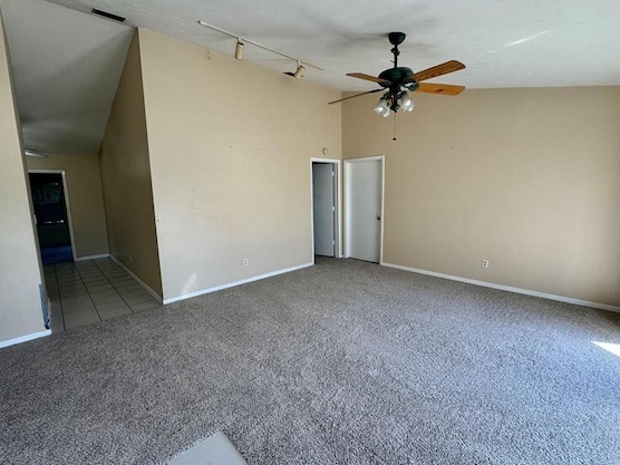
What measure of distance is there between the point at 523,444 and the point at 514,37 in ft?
9.67

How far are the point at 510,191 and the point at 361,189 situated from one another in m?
2.35

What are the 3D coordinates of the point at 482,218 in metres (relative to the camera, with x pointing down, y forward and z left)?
(-0.21, 4.33, -2.42)

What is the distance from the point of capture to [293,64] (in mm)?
4010

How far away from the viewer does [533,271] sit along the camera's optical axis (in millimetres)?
4058

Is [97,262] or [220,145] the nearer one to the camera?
[220,145]

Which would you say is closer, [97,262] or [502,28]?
[502,28]

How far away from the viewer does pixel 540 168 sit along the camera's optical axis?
12.6 feet

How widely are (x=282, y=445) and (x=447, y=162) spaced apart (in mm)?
4235

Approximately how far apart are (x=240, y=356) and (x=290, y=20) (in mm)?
3052

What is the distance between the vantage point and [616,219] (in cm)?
351

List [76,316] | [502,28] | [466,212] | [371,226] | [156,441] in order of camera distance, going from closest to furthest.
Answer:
1. [156,441]
2. [502,28]
3. [76,316]
4. [466,212]
5. [371,226]

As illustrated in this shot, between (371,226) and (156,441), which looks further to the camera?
(371,226)

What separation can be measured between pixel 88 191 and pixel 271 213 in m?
4.77

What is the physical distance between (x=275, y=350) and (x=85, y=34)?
404 centimetres

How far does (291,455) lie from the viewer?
164 centimetres

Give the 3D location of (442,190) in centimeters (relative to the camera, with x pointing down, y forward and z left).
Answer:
(-65, 463, -200)

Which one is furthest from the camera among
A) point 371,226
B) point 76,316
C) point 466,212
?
point 371,226

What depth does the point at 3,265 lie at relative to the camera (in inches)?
105

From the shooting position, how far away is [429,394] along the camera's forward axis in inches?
85.2

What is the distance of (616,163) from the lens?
344 centimetres

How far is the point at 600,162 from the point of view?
351 cm

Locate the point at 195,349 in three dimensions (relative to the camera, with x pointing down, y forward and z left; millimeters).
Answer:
(1088, 2700, 1073)
